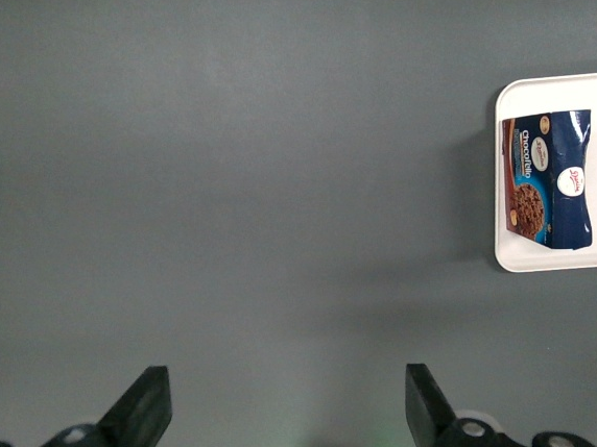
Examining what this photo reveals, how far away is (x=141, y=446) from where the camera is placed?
4.92 inches

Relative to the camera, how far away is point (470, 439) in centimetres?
9.5

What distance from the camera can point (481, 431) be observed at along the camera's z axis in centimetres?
9.7

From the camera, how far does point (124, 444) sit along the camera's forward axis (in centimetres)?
11.3

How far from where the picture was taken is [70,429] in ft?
0.350

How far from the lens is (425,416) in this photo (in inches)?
4.54
